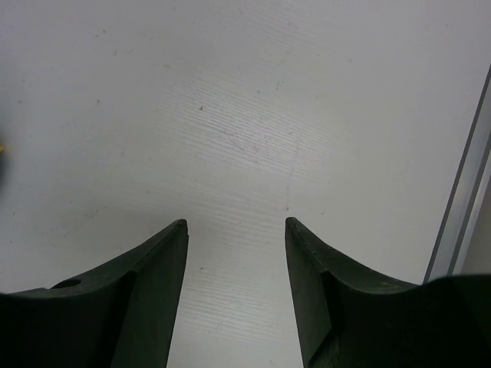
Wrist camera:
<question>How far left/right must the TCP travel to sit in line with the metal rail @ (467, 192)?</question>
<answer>Right: 25.8 cm</answer>
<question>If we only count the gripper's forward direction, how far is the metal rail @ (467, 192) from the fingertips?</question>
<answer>13.2 cm</answer>
